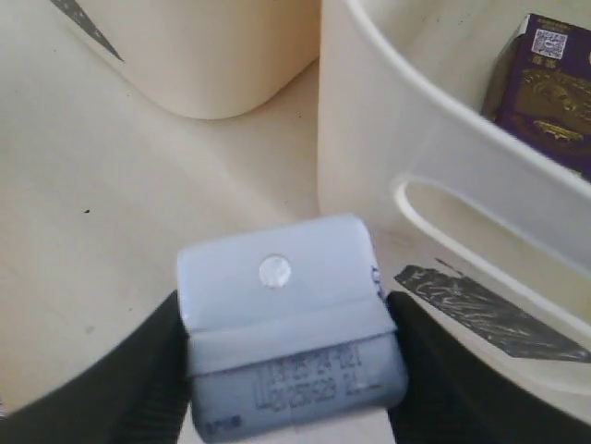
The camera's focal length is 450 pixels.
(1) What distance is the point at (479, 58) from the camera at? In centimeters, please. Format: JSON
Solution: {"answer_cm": 26}
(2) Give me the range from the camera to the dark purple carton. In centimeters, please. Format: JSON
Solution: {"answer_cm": 20}
